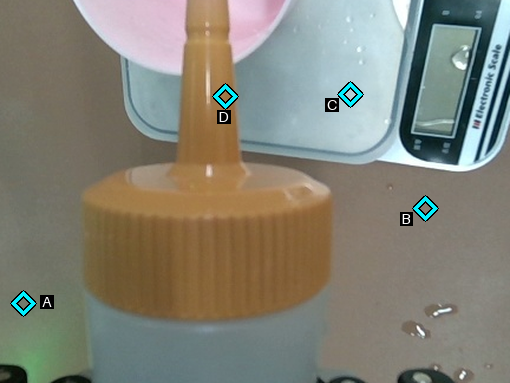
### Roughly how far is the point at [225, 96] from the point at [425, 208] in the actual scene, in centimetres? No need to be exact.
Around 20 centimetres, point to point.

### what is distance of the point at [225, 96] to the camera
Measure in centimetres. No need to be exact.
It's roughly 11 centimetres from the lens.

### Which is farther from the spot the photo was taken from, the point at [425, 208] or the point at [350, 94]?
The point at [425, 208].

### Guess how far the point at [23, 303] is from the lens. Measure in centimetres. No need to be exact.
About 40 centimetres from the camera.

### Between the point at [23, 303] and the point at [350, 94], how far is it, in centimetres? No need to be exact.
About 34 centimetres apart.

